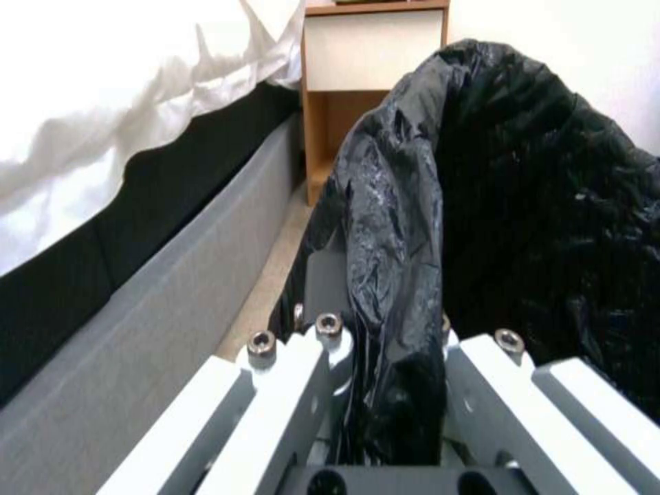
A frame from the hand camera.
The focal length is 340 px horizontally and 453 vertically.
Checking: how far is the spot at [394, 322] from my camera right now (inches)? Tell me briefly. It's roughly 3.6 inches from the lens.
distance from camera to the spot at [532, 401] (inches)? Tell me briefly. The depth is 2.7 inches.
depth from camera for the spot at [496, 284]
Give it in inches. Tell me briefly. About 8.5 inches.
